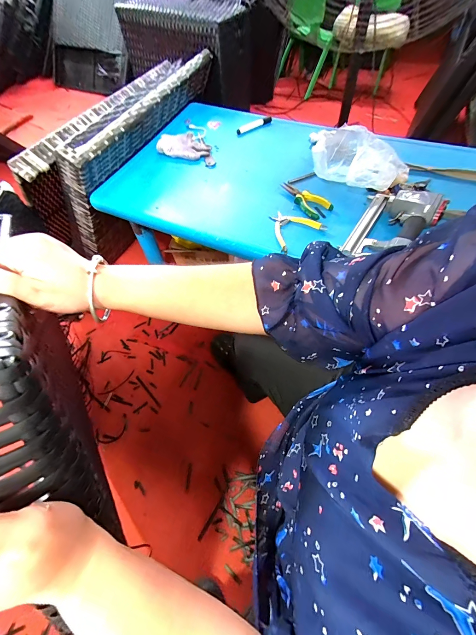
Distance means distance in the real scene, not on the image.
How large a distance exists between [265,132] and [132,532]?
4.364ft

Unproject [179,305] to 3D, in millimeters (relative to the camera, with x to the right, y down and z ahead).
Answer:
(-64, -13, 305)

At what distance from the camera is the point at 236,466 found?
87.9cm

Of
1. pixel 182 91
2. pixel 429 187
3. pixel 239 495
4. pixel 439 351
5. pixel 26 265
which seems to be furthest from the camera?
pixel 182 91

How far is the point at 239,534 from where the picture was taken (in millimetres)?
807

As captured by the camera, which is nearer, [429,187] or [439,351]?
[439,351]

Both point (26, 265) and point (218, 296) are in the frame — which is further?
point (218, 296)

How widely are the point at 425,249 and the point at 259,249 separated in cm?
47.6

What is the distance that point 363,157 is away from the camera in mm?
692

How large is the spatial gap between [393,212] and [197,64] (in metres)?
0.89

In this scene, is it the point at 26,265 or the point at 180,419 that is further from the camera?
the point at 180,419

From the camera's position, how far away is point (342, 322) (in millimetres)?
272

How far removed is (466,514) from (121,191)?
97.3 centimetres

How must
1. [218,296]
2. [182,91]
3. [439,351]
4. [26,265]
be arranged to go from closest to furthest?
[439,351], [26,265], [218,296], [182,91]

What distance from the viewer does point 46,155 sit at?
2.524 feet

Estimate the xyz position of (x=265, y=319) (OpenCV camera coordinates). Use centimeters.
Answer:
(3.2, 0.2, 31.4)

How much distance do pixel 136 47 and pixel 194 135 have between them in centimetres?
70.8

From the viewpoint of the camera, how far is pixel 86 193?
798 millimetres

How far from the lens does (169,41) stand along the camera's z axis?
1109mm

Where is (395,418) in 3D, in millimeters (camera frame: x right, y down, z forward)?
(123, 79, 216)

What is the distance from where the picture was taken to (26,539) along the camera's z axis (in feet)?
0.52

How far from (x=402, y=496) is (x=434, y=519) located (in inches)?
1.15

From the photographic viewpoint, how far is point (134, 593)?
19.6 cm
